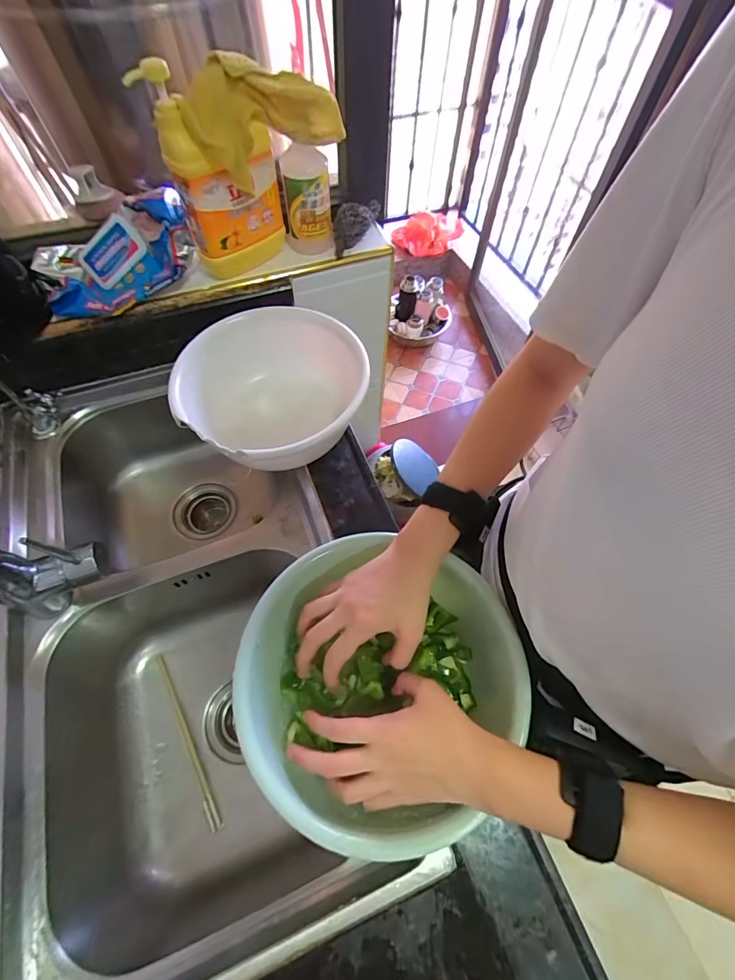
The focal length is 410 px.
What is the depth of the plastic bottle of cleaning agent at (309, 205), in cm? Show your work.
Endpoints: (299, 143), (314, 255)
Actual size ≈ 18.3 cm
Size in pixels = √((314 − 299)² + (255 − 143)²) = 113 px
Distance from the camera = focal length × actual size / size in pixels = 410 × 18.3 / 113 = 66.4 cm
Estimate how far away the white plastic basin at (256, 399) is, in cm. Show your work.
Endpoints: (168, 387), (368, 387)
Actual size ≈ 28.3 cm
Size in pixels = 368 − 168 = 200 px
Distance from the camera = focal length × actual size / size in pixels = 410 × 28.3 / 200 = 58.0 cm
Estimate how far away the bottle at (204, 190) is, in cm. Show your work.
Endpoints: (159, 57), (253, 270)
Actual size ≈ 33.8 cm
Size in pixels = √((253 − 159)² + (270 − 57)²) = 233 px
Distance from the camera = focal length × actual size / size in pixels = 410 × 33.8 / 233 = 59.5 cm
